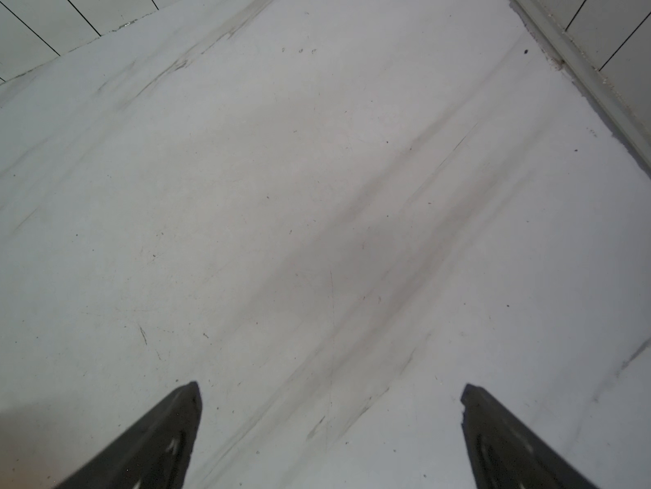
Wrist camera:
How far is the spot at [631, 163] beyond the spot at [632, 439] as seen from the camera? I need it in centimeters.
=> 4.0 centimeters.
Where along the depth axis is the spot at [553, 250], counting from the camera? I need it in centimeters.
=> 18.3 centimeters.
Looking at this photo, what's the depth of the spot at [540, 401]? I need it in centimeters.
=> 16.2 centimeters.
